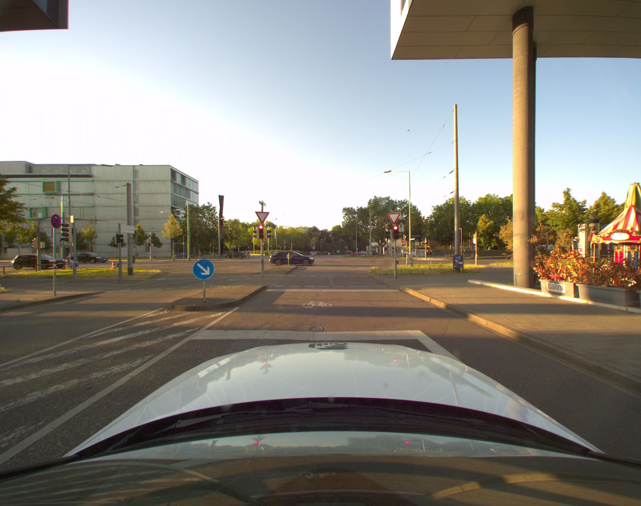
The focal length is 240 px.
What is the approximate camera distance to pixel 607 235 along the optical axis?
7336 mm

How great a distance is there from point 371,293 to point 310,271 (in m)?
10.5

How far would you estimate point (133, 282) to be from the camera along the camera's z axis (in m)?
14.4

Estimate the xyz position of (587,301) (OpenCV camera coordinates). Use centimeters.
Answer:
(694, 131, 635)

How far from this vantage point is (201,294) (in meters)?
8.46

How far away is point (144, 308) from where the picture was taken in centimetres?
718

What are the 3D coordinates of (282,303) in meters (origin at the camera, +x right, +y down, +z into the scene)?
(-1.31, 1.58, 7.41)

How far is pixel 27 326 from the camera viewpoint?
558cm

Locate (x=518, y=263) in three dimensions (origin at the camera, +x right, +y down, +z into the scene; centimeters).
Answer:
(756, 46, 935)

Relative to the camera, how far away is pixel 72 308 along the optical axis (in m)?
7.42

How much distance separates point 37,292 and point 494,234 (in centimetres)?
2017

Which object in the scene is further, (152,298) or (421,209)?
(421,209)

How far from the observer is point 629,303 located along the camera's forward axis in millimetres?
5594

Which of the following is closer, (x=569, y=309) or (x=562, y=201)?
(x=569, y=309)

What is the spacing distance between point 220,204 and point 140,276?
59.5m

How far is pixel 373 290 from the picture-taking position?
32.1 ft

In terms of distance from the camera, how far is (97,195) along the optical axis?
68481mm

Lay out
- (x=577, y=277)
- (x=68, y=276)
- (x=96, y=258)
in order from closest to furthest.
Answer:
(x=577, y=277), (x=68, y=276), (x=96, y=258)

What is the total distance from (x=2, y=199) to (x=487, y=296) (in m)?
39.4

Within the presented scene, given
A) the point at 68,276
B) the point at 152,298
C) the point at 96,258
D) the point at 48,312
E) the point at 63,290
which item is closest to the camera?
the point at 48,312

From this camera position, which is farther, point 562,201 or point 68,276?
point 562,201

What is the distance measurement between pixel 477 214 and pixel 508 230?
6303cm

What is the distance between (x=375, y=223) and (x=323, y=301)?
67935 millimetres
